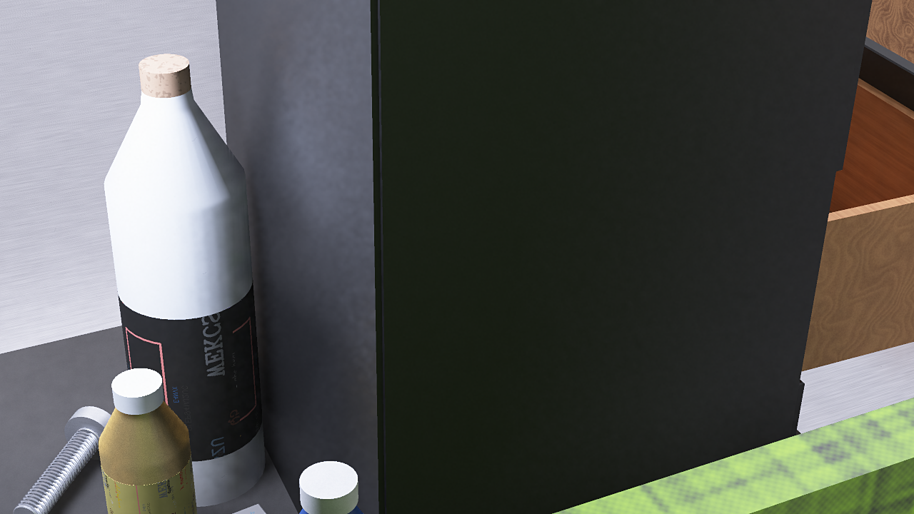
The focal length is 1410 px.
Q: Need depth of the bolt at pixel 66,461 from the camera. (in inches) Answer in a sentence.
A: The depth is 38.3in.
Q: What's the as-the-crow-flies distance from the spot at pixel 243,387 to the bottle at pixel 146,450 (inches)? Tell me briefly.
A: 4.2in or so.
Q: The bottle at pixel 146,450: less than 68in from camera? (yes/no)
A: yes
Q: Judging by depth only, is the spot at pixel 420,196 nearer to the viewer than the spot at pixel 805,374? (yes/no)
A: yes
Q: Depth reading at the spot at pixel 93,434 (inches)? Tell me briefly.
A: Looks like 39.5in.
